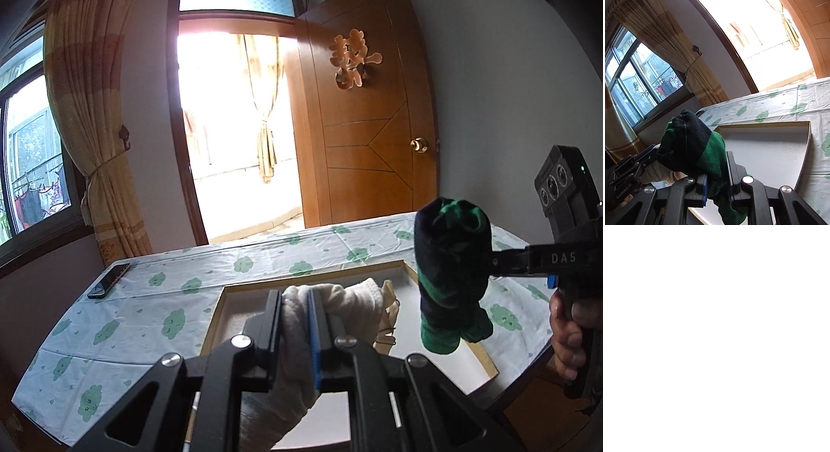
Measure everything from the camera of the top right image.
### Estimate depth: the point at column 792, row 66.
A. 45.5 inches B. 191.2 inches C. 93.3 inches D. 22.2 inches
C

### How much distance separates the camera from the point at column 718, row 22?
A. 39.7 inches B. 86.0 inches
A

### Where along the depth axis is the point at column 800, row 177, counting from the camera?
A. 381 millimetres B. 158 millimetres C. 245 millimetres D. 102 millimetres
B

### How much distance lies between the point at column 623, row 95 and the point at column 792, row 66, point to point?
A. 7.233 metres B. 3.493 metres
B

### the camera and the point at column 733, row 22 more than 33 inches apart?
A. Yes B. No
A

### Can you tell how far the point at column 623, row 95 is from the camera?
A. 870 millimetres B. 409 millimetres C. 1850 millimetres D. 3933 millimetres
C

